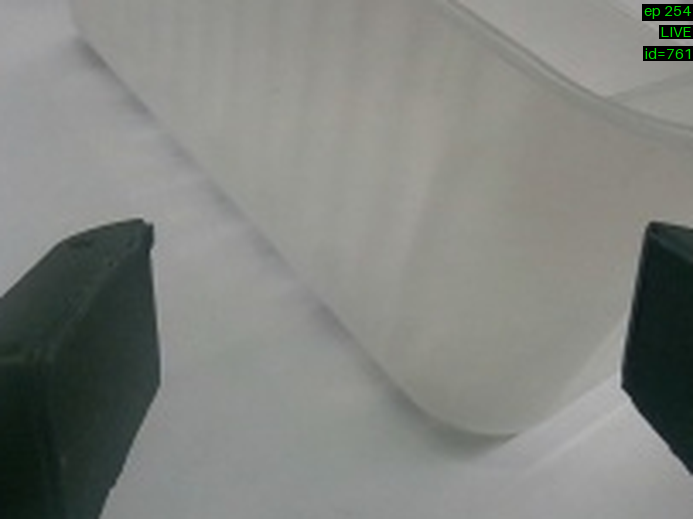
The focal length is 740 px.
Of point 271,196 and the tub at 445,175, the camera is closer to the tub at 445,175.
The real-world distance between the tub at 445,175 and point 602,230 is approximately 1.2 inches.
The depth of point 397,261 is 6.1 inches.
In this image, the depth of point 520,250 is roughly 5.1 inches.
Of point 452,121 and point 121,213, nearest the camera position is point 452,121.
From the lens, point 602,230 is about 4.7 inches away.
